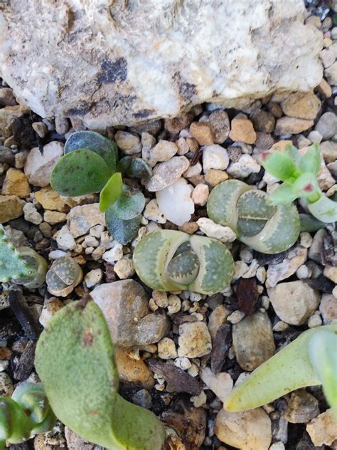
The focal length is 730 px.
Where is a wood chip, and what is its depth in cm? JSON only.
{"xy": [175, 377], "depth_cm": 20.9}
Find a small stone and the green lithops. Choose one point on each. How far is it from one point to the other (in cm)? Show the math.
Small stone: at (253, 341), depth ≈ 21.0 cm
Green lithops: at (183, 262), depth ≈ 20.4 cm
Offset across the image ≈ 3.0 cm
Depth offset = 21.0 − 20.4 = 0.6 cm
Straight-line distance = √(offset across the image² + depth offset²) = √(3.0² + 0.6²) = 3.1 cm
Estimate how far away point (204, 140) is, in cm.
21.7
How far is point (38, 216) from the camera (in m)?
0.224
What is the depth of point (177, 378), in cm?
20.9
